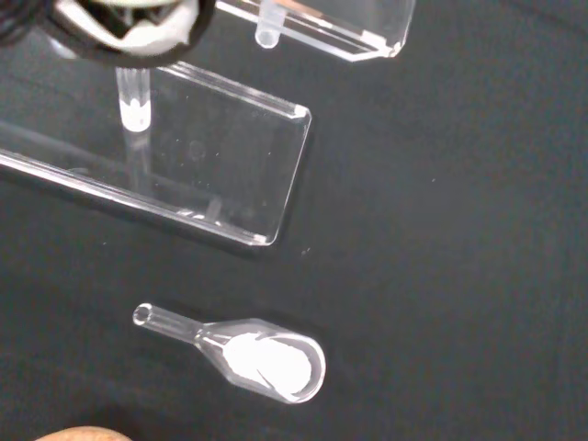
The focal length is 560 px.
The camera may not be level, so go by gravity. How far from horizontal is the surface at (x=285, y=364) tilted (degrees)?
15°.

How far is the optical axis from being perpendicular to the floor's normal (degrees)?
68°.

